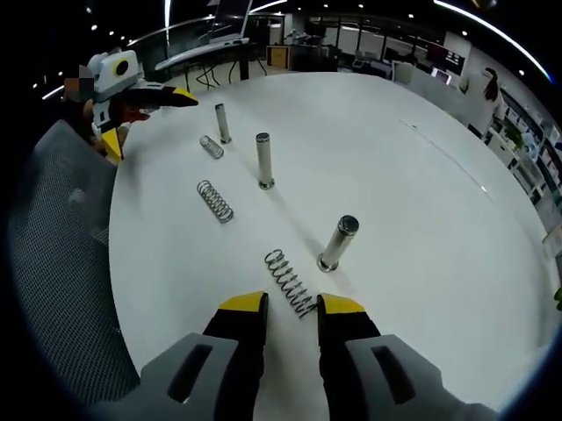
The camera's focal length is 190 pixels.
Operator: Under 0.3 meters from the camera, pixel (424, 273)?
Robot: yes
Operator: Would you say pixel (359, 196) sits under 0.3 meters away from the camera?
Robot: yes
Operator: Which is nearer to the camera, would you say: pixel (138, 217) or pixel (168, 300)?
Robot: pixel (168, 300)
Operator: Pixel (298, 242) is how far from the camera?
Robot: about 0.154 meters
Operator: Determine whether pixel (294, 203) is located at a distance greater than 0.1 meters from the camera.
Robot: yes
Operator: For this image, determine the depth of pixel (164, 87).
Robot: about 0.191 meters
